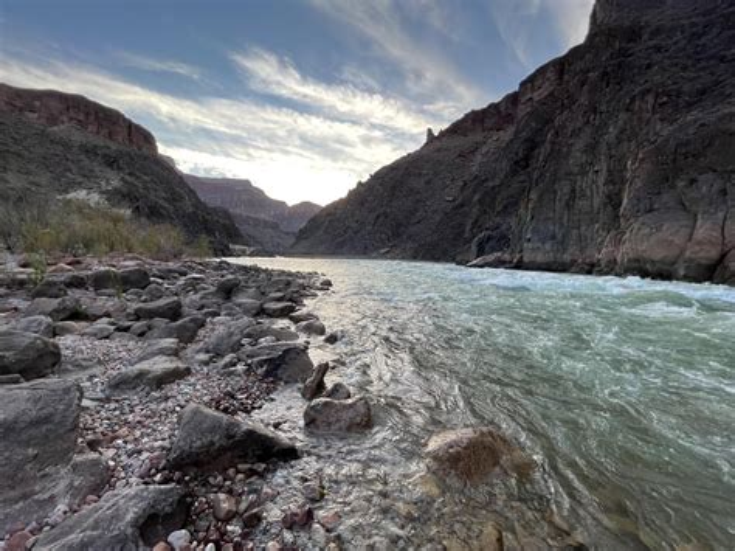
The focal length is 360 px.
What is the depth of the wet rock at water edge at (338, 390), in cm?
438.3
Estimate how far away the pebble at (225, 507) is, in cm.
239.3
